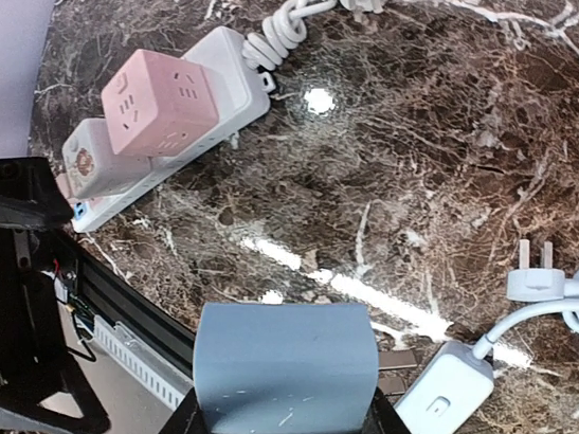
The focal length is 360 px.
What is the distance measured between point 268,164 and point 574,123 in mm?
222

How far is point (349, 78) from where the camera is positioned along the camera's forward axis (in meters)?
0.241

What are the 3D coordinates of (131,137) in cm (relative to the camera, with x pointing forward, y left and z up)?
(22.8, 10.7, 5.5)

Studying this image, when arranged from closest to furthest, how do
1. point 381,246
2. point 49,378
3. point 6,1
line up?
1. point 49,378
2. point 381,246
3. point 6,1

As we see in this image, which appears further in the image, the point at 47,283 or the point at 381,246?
the point at 381,246

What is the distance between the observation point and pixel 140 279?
38.0 centimetres

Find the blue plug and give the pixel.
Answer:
[278,368]

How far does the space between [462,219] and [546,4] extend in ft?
0.517

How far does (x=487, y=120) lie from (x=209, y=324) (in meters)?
0.203

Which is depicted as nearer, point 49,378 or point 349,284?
point 49,378

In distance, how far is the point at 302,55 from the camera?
257mm

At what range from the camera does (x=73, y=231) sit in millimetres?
455

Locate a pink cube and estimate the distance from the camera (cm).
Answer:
(162,104), 21.7 cm

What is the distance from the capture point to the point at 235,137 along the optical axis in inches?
11.61

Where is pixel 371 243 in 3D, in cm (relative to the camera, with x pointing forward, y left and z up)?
(24.7, -5.6, -1.9)

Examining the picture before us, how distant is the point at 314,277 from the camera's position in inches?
10.68

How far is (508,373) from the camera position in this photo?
203 millimetres

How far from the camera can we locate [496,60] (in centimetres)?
19.0

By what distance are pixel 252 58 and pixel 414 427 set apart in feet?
0.953
